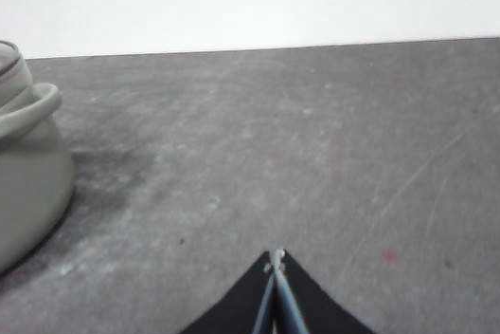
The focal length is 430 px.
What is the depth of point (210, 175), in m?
0.418
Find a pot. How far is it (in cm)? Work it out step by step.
Position in the image: (20, 168)
Opposite edges: (19, 52), (19, 257)
Size in pixels = 257 - 52 = 205 px
Real size: about 15.6 cm
Depth = focal length * real size / size in pixels = 430 * 15.6 / 205 = 32.7 cm
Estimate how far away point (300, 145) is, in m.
0.449
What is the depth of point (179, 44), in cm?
80.8
